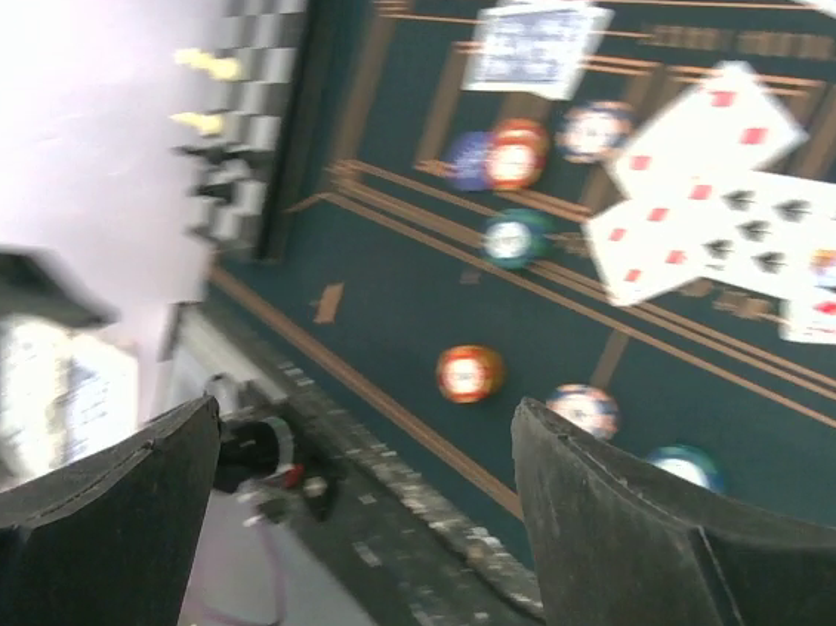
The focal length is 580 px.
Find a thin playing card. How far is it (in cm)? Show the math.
Pixel: (642, 241)
Edges: (627, 202), (663, 292)
Size in pixels = sqrt((663 - 627)**2 + (292 - 202)**2) = 97 px
True size ~ 6.5 cm
Depth = focal length * true size / size in pixels = 580 * 6.5 / 97 = 38.9 cm
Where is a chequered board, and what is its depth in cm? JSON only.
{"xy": [265, 17], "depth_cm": 63.0}
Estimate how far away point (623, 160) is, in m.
0.38
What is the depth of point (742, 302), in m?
0.33
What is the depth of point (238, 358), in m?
0.73
